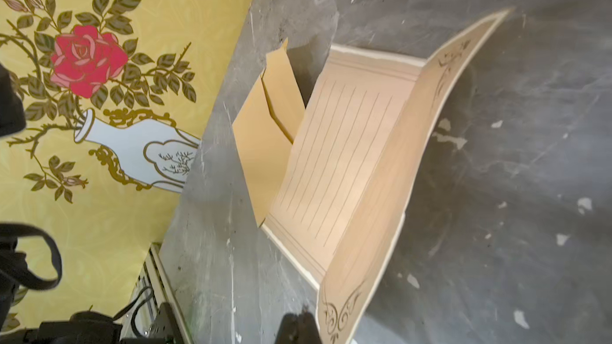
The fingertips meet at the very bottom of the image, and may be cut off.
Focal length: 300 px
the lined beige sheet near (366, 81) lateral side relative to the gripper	right
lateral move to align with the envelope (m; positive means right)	-0.031
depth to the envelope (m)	0.382
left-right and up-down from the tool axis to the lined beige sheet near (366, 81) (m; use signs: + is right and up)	0.063, 0.030
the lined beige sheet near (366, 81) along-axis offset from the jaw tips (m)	0.200
